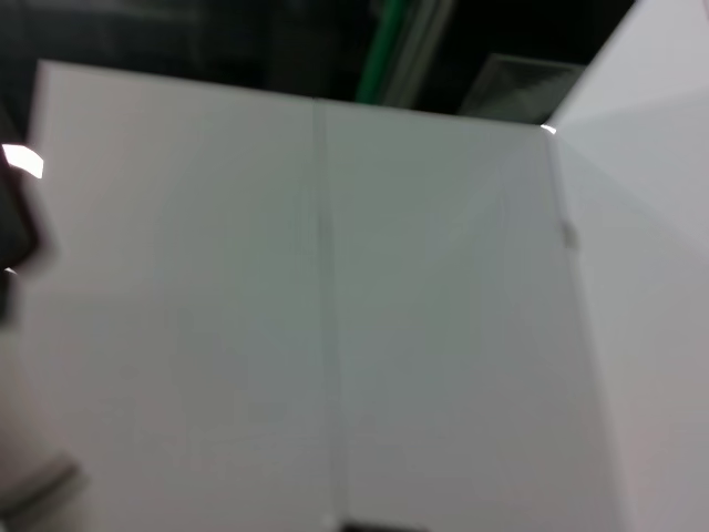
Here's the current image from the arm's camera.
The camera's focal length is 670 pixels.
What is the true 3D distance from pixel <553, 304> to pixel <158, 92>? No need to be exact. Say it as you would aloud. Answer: sixty-six centimetres
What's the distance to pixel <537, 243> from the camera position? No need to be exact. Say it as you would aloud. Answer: one hundred five centimetres
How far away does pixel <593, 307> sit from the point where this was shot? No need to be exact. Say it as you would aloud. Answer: ninety-nine centimetres
